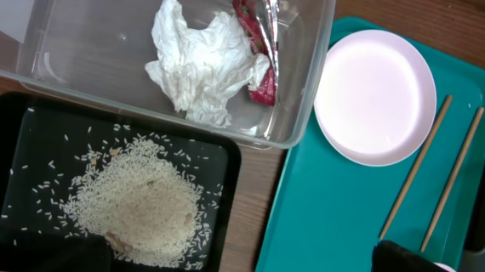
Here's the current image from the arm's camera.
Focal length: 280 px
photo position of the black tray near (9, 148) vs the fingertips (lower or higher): higher
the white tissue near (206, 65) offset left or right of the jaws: 4.3 centimetres to the left
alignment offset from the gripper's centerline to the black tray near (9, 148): 26.7 centimetres to the left and 6.0 centimetres down
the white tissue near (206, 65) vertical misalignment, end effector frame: 2.3 centimetres up
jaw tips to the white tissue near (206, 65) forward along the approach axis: 27.0 centimetres
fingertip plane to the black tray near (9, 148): 21.4 centimetres
